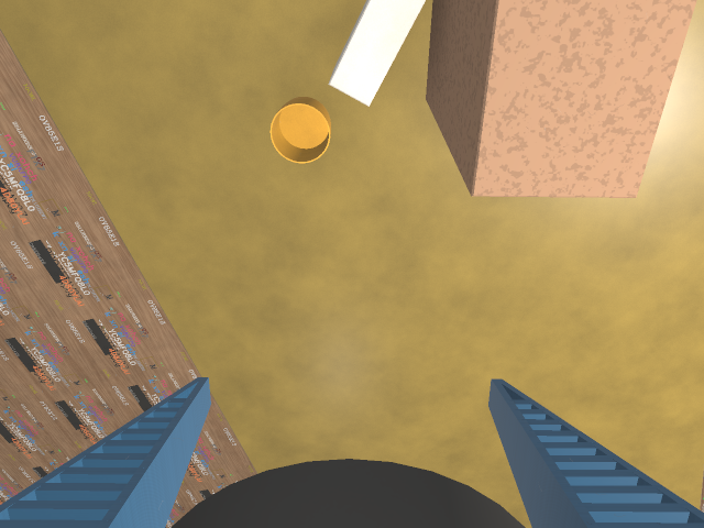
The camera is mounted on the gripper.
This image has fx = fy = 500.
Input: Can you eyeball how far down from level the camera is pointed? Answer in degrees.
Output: 60
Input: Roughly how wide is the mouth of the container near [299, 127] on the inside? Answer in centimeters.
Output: 4.3
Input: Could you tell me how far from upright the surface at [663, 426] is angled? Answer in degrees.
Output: 90
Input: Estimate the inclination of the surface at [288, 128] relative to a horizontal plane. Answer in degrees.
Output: 0
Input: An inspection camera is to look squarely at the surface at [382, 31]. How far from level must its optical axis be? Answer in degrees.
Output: 90
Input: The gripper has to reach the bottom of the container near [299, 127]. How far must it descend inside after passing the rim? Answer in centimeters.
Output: 2.9
